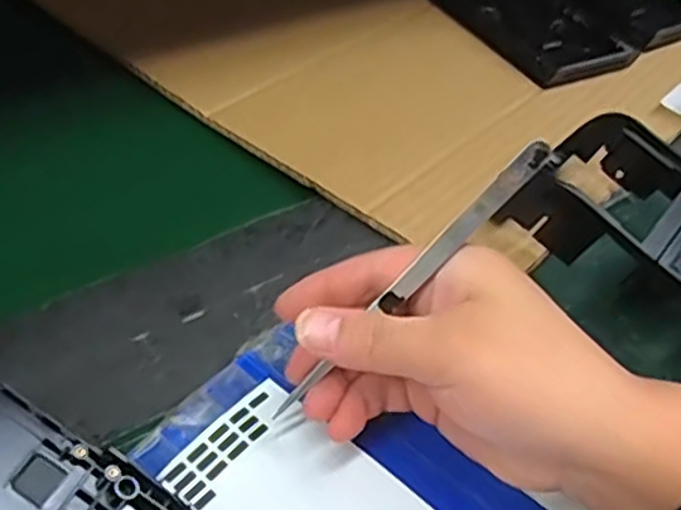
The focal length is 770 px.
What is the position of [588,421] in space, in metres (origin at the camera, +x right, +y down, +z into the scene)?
(0.074, 0.050, 0.232)

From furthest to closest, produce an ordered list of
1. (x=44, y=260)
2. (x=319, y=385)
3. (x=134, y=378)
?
(x=44, y=260)
(x=134, y=378)
(x=319, y=385)

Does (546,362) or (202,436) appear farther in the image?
(202,436)

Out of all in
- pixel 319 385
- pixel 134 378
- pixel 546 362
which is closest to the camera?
pixel 546 362

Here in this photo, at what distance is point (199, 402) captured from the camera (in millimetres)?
301

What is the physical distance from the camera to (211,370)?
32.1 cm

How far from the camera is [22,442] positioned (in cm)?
18.8

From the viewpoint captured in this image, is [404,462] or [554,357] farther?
[404,462]

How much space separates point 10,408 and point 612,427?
171 mm

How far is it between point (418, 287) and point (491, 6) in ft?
1.17

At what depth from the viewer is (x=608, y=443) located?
23.3 centimetres

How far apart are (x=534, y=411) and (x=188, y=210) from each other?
0.25 m

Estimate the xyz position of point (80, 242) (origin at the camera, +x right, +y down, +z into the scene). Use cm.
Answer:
(-14.0, -0.7, 40.8)

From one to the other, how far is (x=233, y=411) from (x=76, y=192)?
19.6 cm

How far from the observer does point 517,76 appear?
510 mm

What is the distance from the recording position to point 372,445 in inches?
11.67

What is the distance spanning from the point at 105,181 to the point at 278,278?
0.14 m

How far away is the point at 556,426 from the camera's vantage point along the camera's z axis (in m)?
0.23

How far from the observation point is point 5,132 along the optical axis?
1.476 ft

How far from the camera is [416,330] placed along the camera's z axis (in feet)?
0.80

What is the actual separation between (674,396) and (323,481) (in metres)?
0.12

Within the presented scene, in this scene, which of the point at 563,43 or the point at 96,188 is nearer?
the point at 96,188

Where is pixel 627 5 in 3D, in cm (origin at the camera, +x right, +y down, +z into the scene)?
(21.2, -18.5, 58.0)
